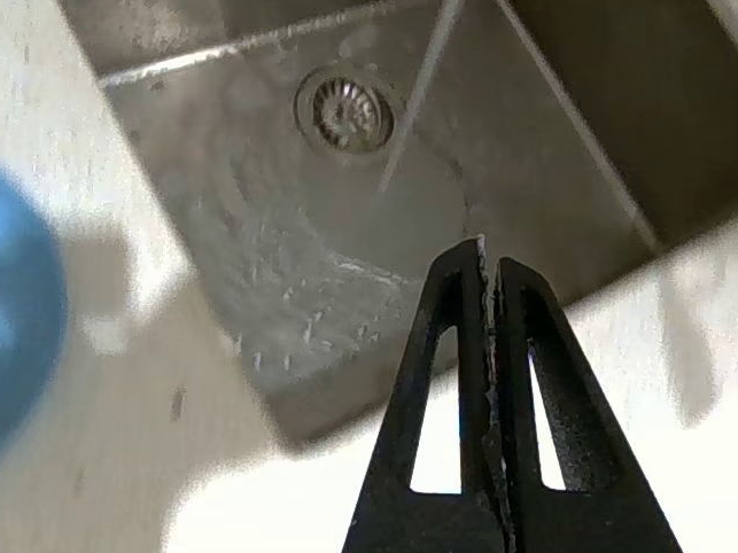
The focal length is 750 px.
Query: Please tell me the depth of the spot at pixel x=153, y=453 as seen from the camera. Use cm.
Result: About 38.0 centimeters
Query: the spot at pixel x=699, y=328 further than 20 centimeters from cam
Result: Yep
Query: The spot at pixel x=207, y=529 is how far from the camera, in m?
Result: About 0.370 meters
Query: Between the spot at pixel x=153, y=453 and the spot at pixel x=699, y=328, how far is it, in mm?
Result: About 351 millimeters
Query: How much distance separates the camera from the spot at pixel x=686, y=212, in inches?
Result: About 29.9 inches
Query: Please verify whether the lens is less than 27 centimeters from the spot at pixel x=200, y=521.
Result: Nope
